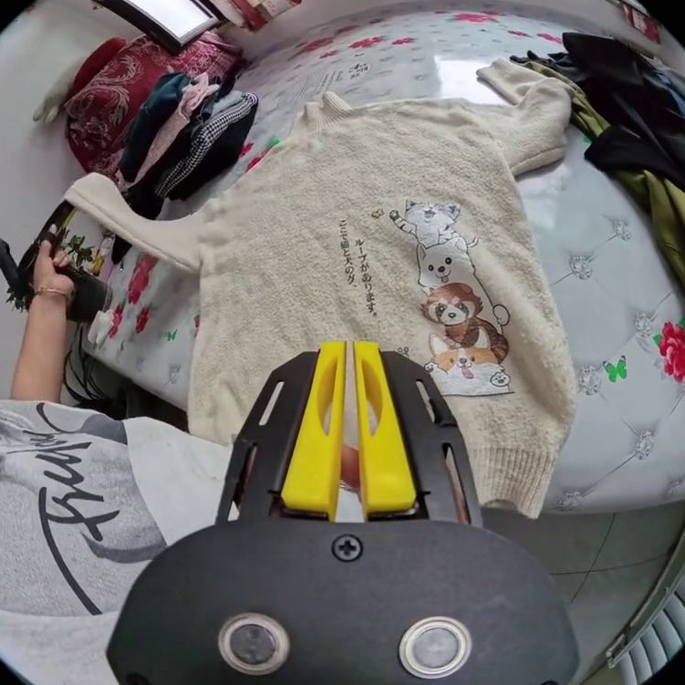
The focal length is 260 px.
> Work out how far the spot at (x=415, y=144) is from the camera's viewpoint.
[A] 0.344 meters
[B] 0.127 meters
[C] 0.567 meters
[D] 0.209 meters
A
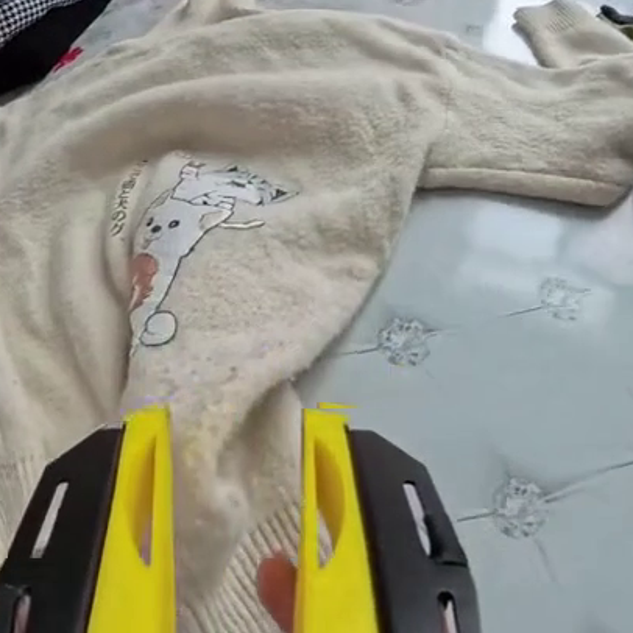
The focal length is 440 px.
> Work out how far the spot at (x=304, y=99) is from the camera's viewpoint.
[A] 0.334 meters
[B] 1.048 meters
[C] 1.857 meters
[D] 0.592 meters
A
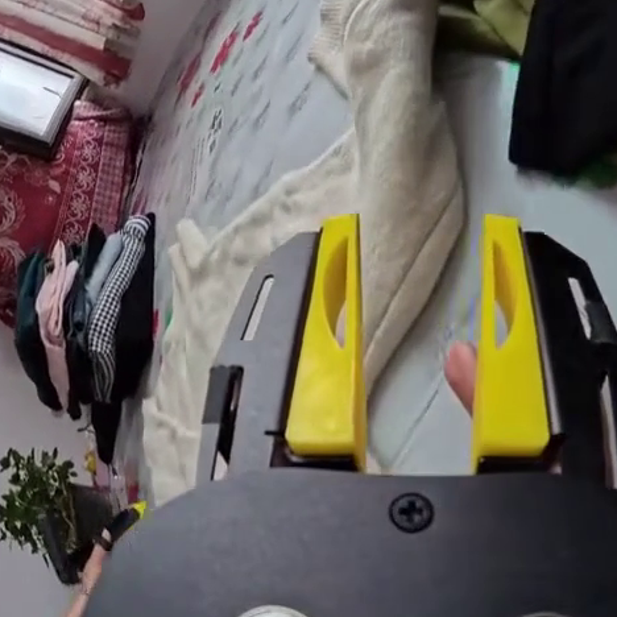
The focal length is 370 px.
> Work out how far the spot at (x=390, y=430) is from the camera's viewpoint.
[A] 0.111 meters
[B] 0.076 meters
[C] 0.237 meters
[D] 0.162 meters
C
